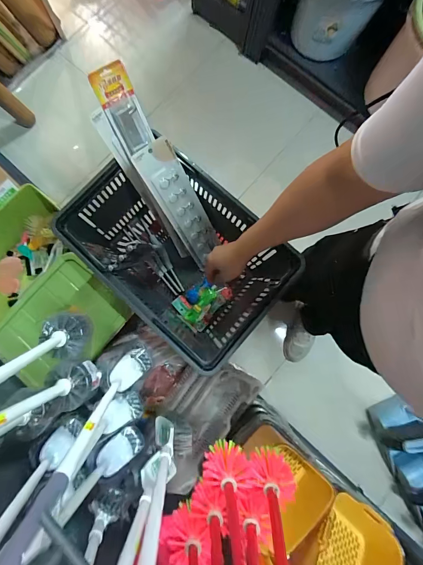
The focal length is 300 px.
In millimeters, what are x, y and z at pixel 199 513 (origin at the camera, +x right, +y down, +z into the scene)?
(-29, 411, 611)

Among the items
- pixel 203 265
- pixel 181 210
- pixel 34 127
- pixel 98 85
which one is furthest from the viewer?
pixel 34 127

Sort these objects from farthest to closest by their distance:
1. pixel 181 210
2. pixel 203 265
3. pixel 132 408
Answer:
pixel 203 265
pixel 181 210
pixel 132 408

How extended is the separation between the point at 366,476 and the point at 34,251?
5.365ft

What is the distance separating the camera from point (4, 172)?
3.747 ft

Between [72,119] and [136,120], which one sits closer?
[136,120]

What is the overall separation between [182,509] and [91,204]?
659 millimetres

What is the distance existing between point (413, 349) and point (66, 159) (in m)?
1.740

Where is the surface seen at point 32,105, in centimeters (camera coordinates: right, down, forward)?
(-90.1, -89.1, 135.3)

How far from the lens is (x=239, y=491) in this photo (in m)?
0.617

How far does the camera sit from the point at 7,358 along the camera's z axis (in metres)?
0.835

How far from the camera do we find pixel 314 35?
3.701ft

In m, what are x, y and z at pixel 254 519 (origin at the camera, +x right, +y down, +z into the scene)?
(0.070, 0.411, 0.604)

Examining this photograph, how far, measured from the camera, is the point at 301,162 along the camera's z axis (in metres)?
1.782

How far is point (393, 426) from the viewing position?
1282mm

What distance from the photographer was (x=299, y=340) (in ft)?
4.498

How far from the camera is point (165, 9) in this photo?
1.485m

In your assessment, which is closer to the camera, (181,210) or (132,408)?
(132,408)

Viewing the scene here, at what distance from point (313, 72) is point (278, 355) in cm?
131.0

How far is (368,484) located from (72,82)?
230.9 centimetres

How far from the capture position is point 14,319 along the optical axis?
0.851 metres

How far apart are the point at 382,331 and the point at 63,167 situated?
5.577 ft

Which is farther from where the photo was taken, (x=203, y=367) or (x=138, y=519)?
(x=203, y=367)
